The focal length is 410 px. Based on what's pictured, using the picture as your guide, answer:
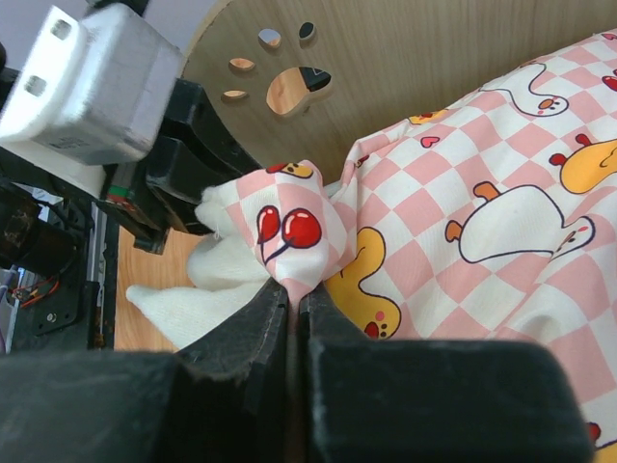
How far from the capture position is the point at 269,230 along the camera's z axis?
0.127 m

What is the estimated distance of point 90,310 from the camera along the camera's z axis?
0.498 m

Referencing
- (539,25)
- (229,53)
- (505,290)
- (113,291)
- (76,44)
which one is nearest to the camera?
(76,44)

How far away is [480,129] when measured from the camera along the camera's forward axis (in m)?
0.175

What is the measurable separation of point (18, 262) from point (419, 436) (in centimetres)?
56.3

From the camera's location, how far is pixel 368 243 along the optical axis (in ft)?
0.503

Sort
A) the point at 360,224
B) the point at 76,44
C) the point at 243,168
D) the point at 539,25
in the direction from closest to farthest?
the point at 76,44
the point at 360,224
the point at 243,168
the point at 539,25

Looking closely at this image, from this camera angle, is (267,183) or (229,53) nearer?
(267,183)

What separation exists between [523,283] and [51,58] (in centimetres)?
16.1

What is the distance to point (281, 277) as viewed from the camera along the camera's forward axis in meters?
0.120

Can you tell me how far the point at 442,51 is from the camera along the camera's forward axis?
0.908 ft

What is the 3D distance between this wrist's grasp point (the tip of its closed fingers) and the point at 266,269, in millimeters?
27

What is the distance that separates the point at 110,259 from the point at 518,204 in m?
0.511

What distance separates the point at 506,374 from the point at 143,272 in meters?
0.516

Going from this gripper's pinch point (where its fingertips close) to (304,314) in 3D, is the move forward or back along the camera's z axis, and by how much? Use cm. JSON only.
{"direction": "back", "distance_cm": 4.4}

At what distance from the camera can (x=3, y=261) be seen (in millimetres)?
463

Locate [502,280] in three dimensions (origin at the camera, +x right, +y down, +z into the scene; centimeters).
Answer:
(6.7, 1.7, 14.0)

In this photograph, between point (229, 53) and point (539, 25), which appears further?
point (539, 25)

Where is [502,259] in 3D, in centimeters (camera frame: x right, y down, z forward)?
(6.8, 1.0, 14.4)

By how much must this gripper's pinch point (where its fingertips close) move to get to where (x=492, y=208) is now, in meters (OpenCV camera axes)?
(0.073, -0.026, 0.006)

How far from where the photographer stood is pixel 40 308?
0.524m

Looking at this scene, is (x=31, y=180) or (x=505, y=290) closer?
(x=505, y=290)

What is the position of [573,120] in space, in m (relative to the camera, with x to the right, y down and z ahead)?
(0.112, -0.047, 0.171)

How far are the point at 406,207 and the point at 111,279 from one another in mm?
467

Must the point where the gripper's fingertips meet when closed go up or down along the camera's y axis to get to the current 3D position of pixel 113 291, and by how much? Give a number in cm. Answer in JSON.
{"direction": "down", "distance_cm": 5.7}

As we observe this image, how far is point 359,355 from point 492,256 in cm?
12.7

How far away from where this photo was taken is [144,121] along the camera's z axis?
127 millimetres
